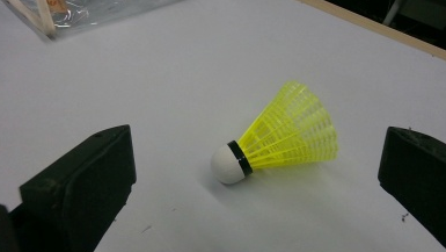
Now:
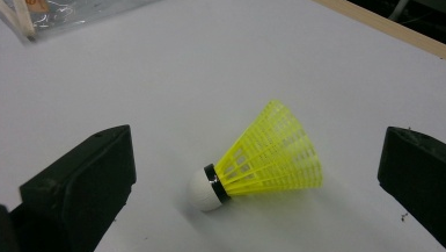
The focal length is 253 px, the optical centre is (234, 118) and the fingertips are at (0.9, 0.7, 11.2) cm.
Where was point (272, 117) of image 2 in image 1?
[289, 94]
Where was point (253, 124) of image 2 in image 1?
[271, 103]
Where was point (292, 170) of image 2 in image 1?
[310, 140]
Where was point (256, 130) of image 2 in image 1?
[276, 107]
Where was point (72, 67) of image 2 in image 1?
[92, 62]
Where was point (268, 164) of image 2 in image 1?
[288, 135]
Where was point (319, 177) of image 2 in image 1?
[334, 147]
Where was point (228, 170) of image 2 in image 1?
[251, 143]
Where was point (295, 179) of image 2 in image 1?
[313, 149]
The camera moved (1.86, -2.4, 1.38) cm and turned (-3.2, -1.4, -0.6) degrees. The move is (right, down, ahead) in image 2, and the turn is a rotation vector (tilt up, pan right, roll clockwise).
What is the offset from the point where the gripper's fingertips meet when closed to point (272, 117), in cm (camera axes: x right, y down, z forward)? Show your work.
In image 1: (289, 94)
Lens distortion: small
Corrected for the turn = (289, 94) rotated by (3.2, 1.4, 0.6) degrees = (296, 80)
Shift in y = 80 - 117 = -37 px
Pixels from centre = 80 - 118 = -38 px
Depth = (focal length × move down - pixels from centre × move ahead) / shift = (253 × (-2.4) - (-38) × 1.38) / (-37) = (-607.2 - (-52.44)) / (-37) = -554.76 / (-37) = 15.0 cm
Right of the camera = (x - centre x) × depth / focal length = (272 - 234) × 15.0 / 253 = 2.3 cm
Down from the camera = (y - centre y) × depth / focal length = (117 - 118) × 15.0 / 253 = -0.1 cm
Offset = (right, down, depth) - fingertips = (2.3, -0.1, 15.0) - (0.9, 0.7, 11.2) = (1.4, -0.8, 3.8) cm
If I closed now, would that point be between the fingertips? no
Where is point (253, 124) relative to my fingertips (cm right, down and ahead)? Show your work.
In image 1: (271, 103)
Lens distortion: small
Corrected for the turn = (271, 103) rotated by (3.2, 1.4, 0.6) degrees = (278, 89)
Shift in y = 89 - 124 = -35 px
Pixels from centre = 89 - 118 = -29 px
Depth = (focal length × move down - pixels from centre × move ahead) / shift = (253 × (-2.4) - (-29) × 1.38) / (-35) = (-607.2 - (-40.02)) / (-35) = -567.18 / (-35) = 16.2 cm
Right of the camera = (x - centre x) × depth / focal length = (253 - 234) × 16.2 / 253 = 1.2 cm
Down from the camera = (y - centre y) × depth / focal length = (124 - 118) × 16.2 / 253 = 0.4 cm
Offset = (right, down, depth) - fingertips = (1.2, 0.4, 16.2) - (0.9, 0.7, 11.2) = (0.3, -0.3, 5.0) cm
If I closed now, would that point be between the fingertips? no
